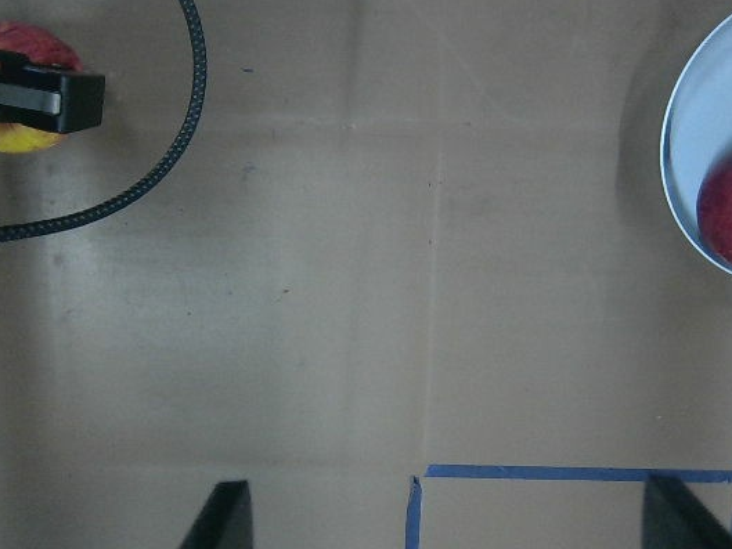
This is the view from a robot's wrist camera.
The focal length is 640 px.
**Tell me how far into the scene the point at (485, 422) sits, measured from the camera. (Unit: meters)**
0.444 m.

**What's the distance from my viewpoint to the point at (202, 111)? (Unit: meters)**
0.401 m.

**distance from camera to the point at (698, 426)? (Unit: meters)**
0.440 m.

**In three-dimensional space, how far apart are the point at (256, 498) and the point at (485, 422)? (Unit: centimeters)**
17.1 cm.

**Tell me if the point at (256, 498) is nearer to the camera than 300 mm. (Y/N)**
N.

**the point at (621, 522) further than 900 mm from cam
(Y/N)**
N.

